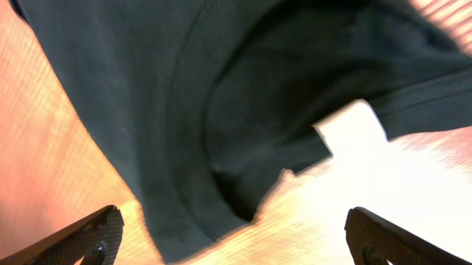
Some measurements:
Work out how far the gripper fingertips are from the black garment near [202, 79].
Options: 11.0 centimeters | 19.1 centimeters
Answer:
11.0 centimeters
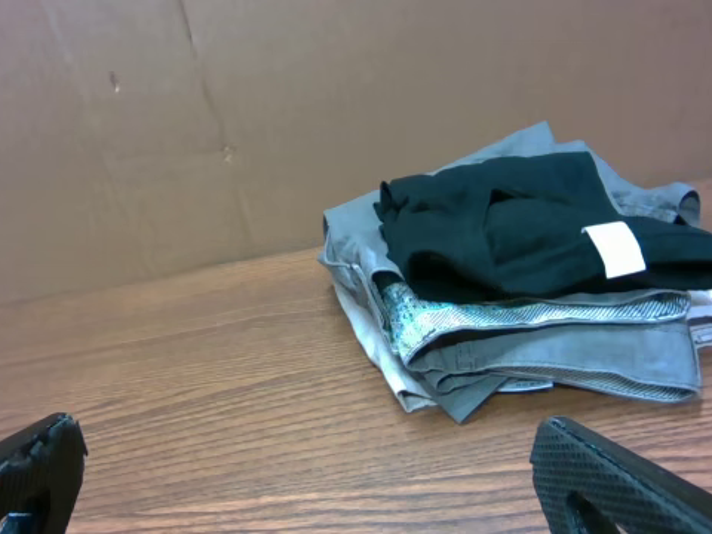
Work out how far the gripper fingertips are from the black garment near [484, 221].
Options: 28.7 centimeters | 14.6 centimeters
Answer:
28.7 centimeters
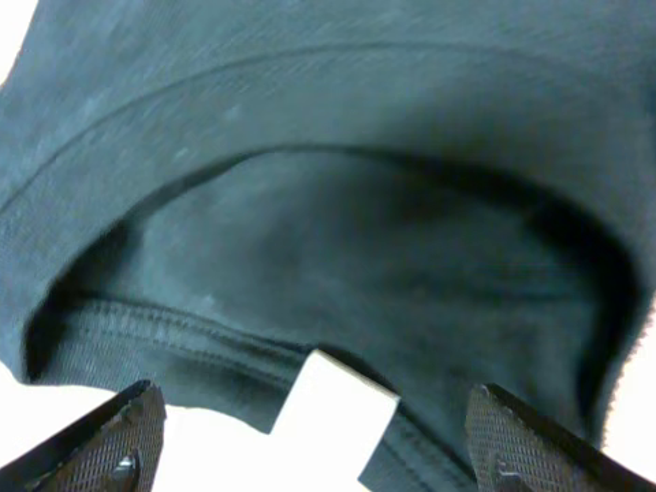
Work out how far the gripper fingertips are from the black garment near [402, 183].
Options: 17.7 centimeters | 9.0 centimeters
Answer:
9.0 centimeters
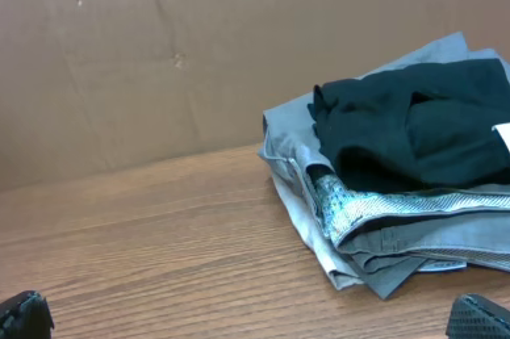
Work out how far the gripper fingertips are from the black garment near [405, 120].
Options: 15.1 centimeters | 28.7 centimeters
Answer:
28.7 centimeters
